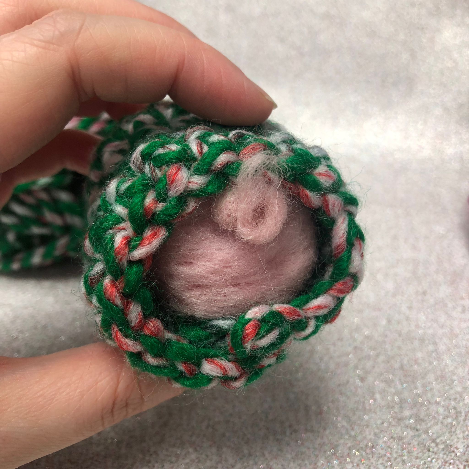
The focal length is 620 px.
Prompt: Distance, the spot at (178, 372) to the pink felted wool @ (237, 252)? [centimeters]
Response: 2.5 cm

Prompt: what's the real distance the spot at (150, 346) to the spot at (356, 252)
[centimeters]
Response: 4.3 cm

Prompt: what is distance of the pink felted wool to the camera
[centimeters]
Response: 11.7 cm

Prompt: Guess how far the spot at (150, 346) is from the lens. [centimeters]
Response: 11.4 cm

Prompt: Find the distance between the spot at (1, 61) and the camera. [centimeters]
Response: 12.2 cm

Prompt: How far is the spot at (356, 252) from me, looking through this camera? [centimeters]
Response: 12.2 cm

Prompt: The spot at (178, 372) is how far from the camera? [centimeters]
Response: 11.7 cm

